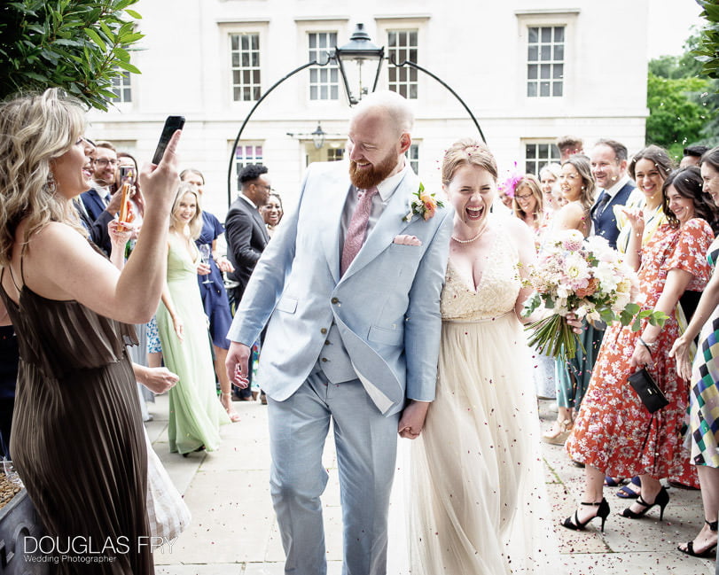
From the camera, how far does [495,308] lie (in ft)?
10.3

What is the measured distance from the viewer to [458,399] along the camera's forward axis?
3109 mm

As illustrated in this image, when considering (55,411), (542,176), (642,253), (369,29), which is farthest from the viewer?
(369,29)

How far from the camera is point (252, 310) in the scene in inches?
120

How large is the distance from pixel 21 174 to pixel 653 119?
54149 mm

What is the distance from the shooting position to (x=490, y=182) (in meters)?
3.08

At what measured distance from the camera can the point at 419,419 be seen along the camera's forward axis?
9.85ft

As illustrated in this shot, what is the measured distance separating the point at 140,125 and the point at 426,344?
2280cm

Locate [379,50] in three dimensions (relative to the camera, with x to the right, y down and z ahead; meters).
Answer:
(0.23, -2.78, 7.85)

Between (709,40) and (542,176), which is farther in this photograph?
(542,176)

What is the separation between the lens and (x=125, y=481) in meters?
2.21

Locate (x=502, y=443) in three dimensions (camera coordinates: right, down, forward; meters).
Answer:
(0.68, 0.74, 3.19)

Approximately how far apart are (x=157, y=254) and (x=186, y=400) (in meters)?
3.63

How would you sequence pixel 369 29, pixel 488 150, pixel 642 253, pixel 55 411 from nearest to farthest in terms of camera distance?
pixel 55 411
pixel 488 150
pixel 642 253
pixel 369 29

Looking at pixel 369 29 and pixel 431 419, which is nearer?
pixel 431 419

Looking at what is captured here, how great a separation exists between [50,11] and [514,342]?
8.02ft

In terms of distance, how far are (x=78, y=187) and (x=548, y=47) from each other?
76.4 ft

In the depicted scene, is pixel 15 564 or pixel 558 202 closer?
pixel 15 564

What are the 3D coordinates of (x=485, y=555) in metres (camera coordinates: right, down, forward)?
(0.58, 1.22, 3.05)

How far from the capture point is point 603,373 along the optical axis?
4.13m

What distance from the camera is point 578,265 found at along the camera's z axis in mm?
3066

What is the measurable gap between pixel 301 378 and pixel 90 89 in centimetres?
155

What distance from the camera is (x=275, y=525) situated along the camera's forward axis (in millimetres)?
4039
